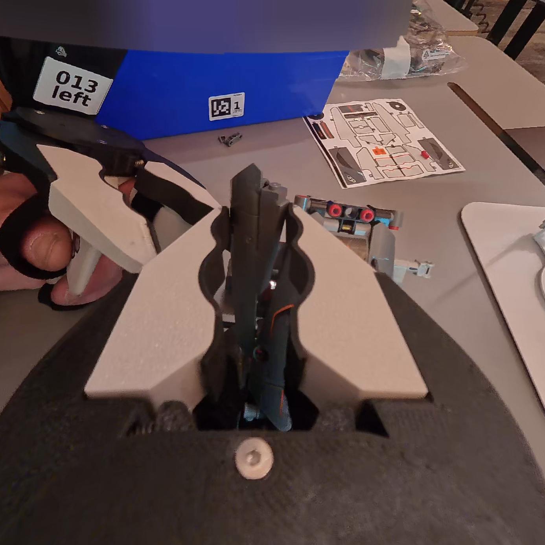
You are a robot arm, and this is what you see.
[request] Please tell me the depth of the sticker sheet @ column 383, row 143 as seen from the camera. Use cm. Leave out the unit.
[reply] 38.1
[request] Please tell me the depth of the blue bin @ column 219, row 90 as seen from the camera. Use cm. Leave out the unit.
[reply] 30.6
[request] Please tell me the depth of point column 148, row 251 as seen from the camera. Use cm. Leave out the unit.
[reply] 11.7
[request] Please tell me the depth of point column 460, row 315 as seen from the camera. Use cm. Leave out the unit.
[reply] 28.0
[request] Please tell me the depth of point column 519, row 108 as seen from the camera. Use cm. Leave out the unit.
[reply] 46.2
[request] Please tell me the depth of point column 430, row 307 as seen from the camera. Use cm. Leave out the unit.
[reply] 28.0
